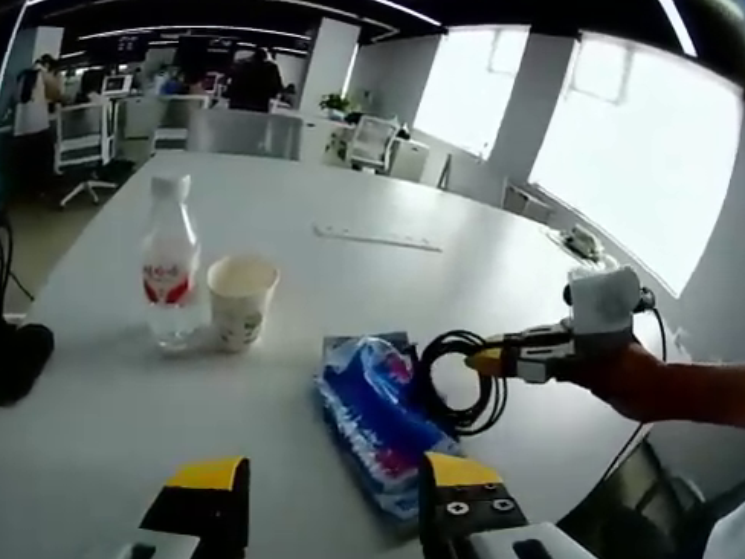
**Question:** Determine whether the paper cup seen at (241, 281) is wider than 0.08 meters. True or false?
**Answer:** False.

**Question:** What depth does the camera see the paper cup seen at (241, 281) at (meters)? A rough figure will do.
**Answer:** 0.32 meters.

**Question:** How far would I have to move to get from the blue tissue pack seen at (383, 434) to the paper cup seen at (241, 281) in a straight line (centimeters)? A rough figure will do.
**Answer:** 20 centimeters.

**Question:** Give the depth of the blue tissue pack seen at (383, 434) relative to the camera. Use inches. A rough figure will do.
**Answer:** 10 inches.

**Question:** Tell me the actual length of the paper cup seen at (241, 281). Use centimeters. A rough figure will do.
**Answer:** 9 centimeters.

